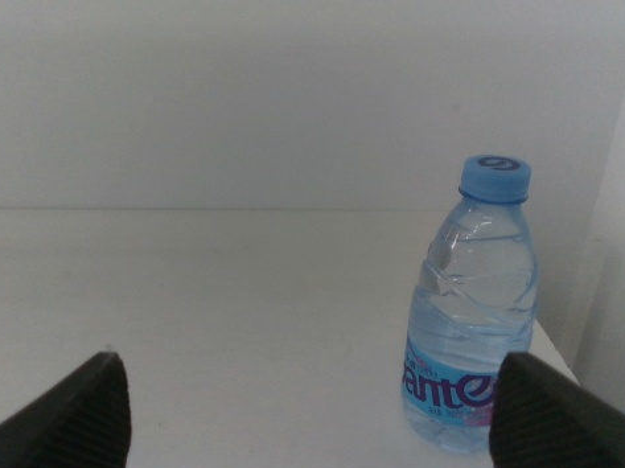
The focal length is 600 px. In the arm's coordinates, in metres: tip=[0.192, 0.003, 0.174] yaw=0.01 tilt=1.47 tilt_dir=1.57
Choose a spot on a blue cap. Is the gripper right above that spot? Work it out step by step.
Blue cap: pixel (496, 176)
Spot straight below the gripper: below the image
Gap right in the image ~ 0.092 m
Gap up in the image ~ 0.166 m
Image right, in the arm's axes = (cos(yaw), sin(yaw)) = (cos(0.01), sin(0.01)) = (1.000, 0.010)
Image up, in the arm's axes = (-sin(yaw), cos(yaw)) = (-0.010, 1.000)
Move = gap right * image right + gap up * image up = 0.092 * (1.000, 0.010) + 0.166 * (-0.010, 1.000) = (0.090, 0.167) m
Target = tip + move = (0.192, 0.003) + (0.090, 0.167) = (0.282, 0.170) m
Distance to move = sqrt(0.090**2 + 0.167**2) = 0.190 m
Lined up (within 0.02 m)? 0.190 >= 0.02, so no
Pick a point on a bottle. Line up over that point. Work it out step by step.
Bottle: pixel (472, 311)
Spot straight below the gripper: below the image
Gap right in the image ~ 0.092 m
Gap up in the image ~ 0.160 m
Image right, in the arm's axes = (cos(yaw), sin(yaw)) = (cos(0.01), sin(0.01)) = (1.000, 0.010)
Image up, in the arm's axes = (-sin(yaw), cos(yaw)) = (-0.010, 1.000)
Move = gap right * image right + gap up * image up = 0.092 * (1.000, 0.010) + 0.160 * (-0.010, 1.000) = (0.090, 0.161) m
Target = tip + move = (0.192, 0.003) + (0.090, 0.161) = (0.282, 0.164) m
Distance to move = sqrt(0.090**2 + 0.161**2) = 0.184 m
Lined up already (within 0.02 m)? 0.184 >= 0.02, so no
